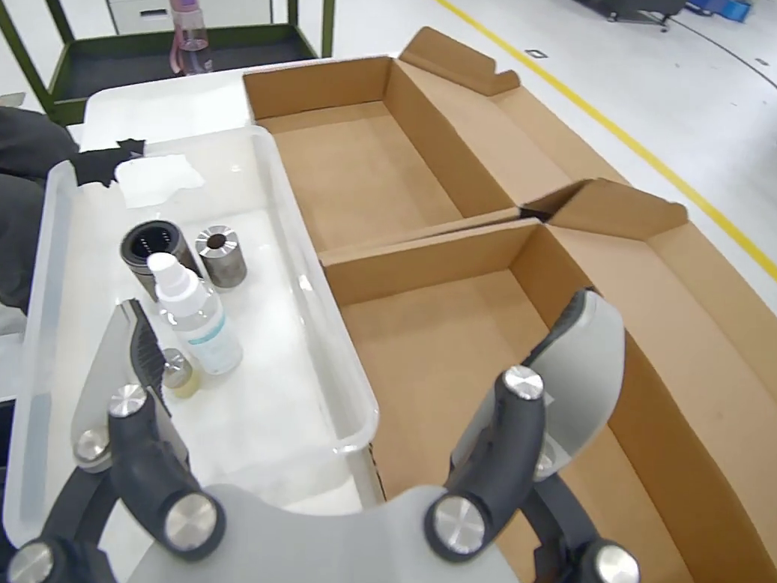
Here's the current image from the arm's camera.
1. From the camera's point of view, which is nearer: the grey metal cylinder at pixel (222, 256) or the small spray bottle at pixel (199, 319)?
small spray bottle
